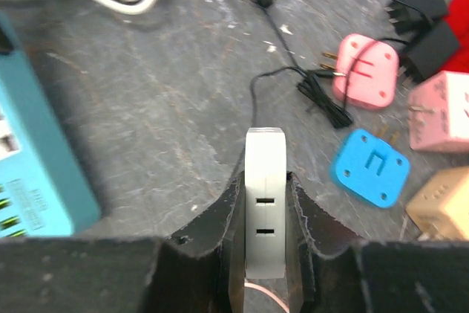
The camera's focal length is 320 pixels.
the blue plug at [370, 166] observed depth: 28.4 cm
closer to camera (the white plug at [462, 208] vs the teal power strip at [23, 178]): the teal power strip
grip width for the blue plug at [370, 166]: 6.7 cm
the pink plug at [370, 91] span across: 6.0 cm
